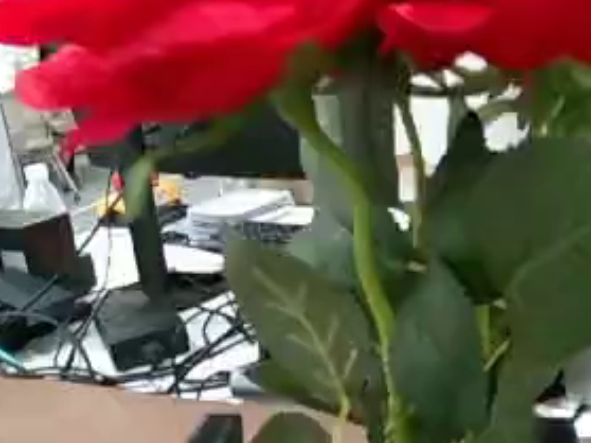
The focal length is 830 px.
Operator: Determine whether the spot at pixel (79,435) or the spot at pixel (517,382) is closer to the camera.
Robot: The spot at pixel (517,382)
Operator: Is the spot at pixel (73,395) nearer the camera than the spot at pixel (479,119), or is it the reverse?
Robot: The spot at pixel (479,119)
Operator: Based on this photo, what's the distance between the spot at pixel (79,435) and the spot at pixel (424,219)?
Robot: 0.640 m
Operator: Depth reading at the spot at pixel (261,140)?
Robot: 1.095 m
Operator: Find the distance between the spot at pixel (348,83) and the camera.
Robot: 0.212 m
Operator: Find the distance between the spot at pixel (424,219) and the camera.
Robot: 0.230 m
